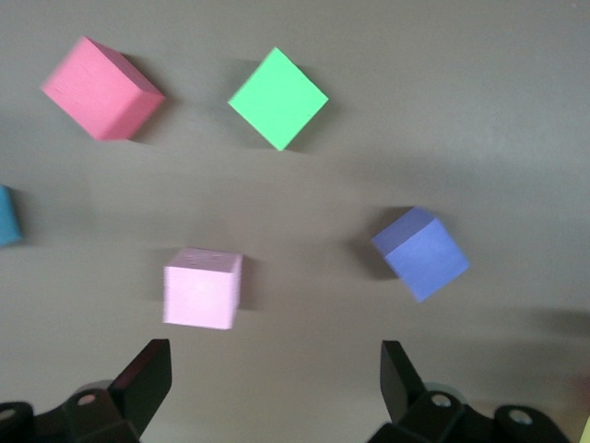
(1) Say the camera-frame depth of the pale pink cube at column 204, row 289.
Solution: Approximately 342 millimeters
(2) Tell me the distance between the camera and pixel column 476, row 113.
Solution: Approximately 362 millimeters
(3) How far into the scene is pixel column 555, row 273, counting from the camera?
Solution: Approximately 406 millimeters
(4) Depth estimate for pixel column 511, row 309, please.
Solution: Approximately 416 millimeters
